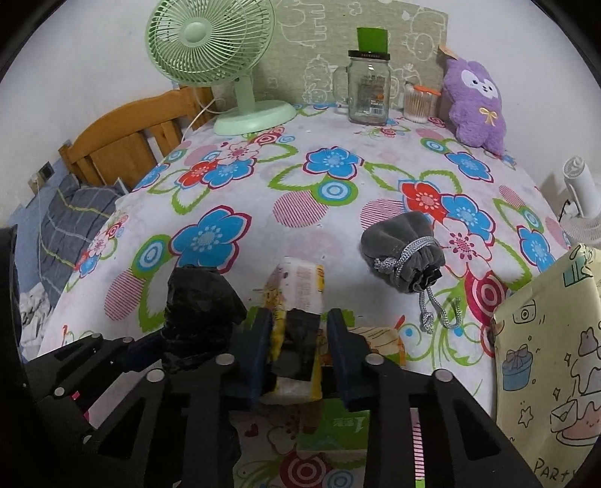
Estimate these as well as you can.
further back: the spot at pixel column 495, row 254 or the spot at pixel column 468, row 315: The spot at pixel column 495, row 254.
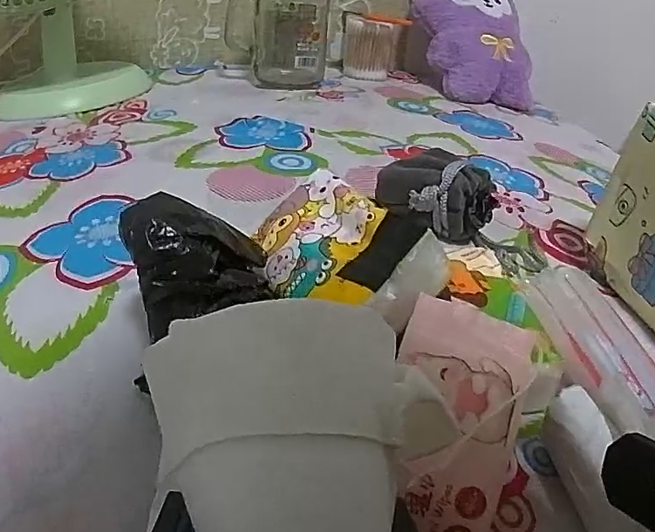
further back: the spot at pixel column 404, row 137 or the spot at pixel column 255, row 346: The spot at pixel column 404, row 137.
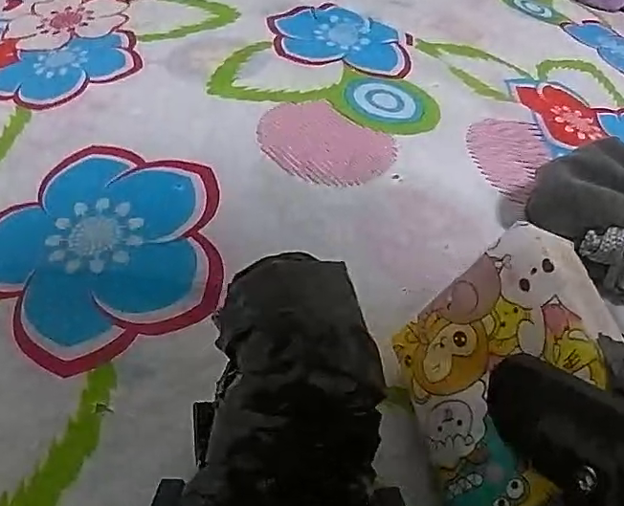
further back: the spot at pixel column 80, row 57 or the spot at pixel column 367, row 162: The spot at pixel column 80, row 57.
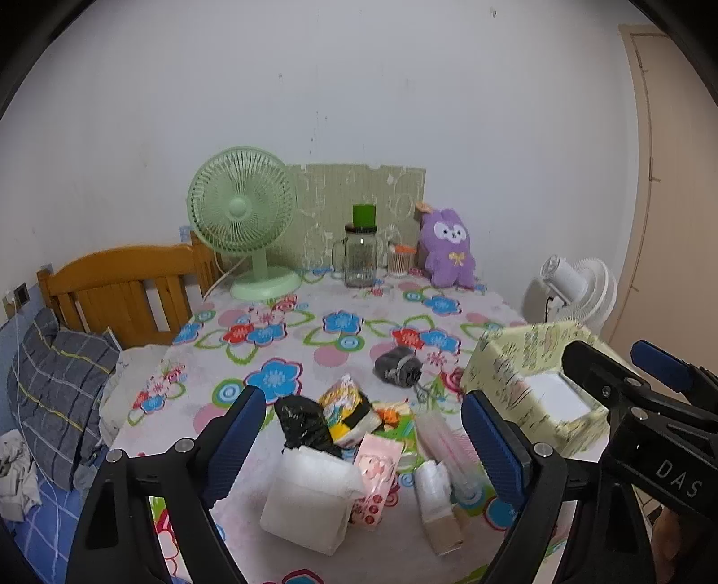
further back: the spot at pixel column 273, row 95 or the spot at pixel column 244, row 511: The spot at pixel column 273, row 95.
